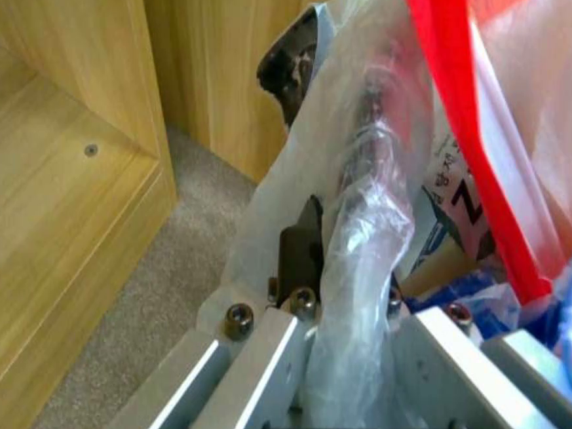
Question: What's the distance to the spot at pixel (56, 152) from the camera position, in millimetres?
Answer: around 362 mm

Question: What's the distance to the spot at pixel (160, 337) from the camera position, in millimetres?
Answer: around 386 mm

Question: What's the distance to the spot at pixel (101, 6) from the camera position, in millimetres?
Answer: around 277 mm

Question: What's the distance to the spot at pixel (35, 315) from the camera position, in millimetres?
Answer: around 293 mm

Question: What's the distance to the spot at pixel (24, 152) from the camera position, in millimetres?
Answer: around 357 mm

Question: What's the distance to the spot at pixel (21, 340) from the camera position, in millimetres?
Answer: around 283 mm

